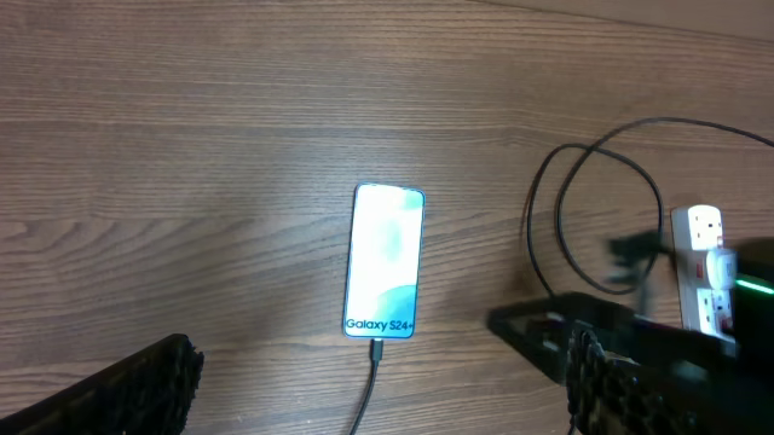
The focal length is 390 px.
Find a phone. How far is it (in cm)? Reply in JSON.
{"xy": [388, 215], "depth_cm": 41.6}
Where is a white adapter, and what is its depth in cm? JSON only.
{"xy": [705, 260], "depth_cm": 48.2}
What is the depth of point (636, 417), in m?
0.07
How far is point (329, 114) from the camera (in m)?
0.42
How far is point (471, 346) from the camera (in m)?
0.44
